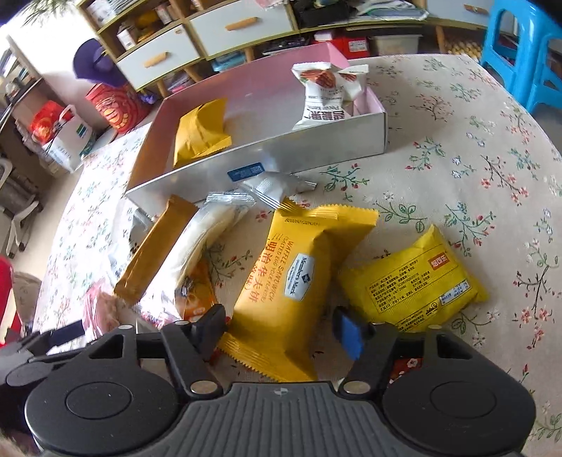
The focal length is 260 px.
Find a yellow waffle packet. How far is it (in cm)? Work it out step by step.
Pixel: (288, 292)
Edges: (262, 373), (327, 205)
Apparent size = sqrt((327 - 262)^2 + (373 - 205)^2) = 180 px
Physical size ≈ 9.2 cm
Depth = focal length * physical size / apparent size = 260 * 9.2 / 180 = 13.3 cm
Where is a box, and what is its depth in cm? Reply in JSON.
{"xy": [266, 158], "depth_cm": 21.0}
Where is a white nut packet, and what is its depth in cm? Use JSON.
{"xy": [325, 95], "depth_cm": 19.8}
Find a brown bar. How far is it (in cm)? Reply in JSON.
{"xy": [156, 250], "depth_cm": 20.2}
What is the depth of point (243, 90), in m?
0.32
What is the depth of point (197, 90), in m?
0.31
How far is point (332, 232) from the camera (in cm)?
13.2
